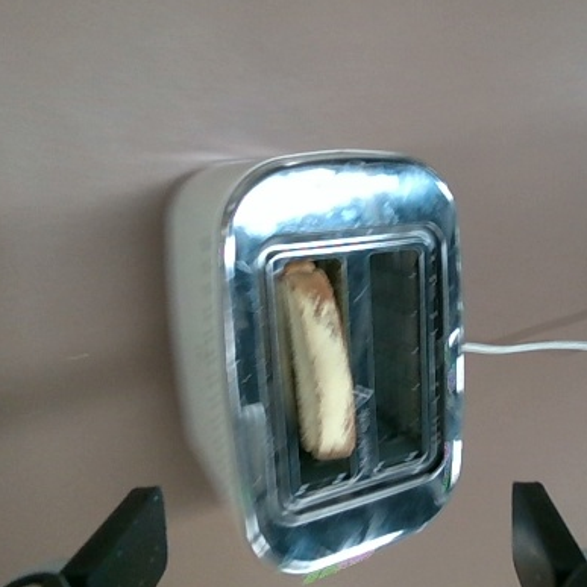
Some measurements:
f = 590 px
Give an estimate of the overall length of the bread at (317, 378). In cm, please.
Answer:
11.3
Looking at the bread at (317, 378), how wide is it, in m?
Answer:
0.029
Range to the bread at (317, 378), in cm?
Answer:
31.3
